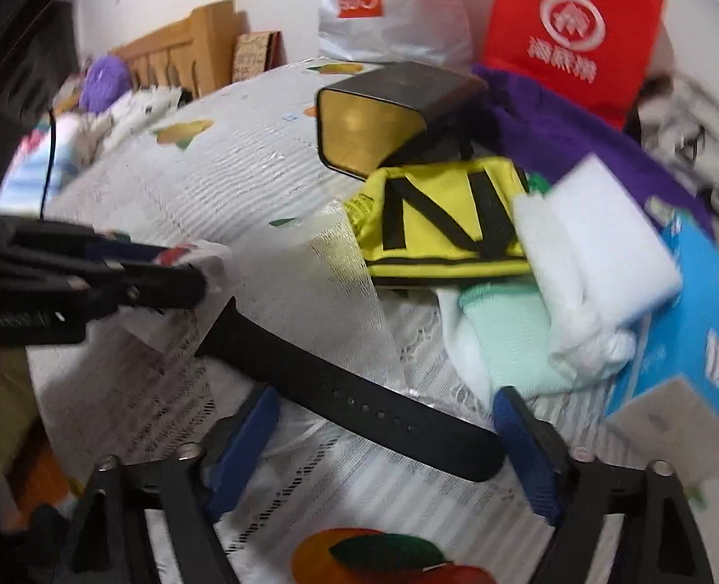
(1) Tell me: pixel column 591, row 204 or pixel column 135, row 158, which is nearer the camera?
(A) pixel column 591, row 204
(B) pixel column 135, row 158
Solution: (A)
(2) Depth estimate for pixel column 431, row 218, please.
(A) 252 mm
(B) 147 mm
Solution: (B)
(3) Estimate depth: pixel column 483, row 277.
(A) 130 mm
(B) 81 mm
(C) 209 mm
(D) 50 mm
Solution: (A)
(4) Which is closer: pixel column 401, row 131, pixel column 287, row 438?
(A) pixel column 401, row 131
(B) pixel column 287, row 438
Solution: (B)
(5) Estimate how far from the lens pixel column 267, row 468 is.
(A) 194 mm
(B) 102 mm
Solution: (B)
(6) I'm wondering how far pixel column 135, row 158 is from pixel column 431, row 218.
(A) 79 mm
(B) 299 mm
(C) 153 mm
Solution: (B)
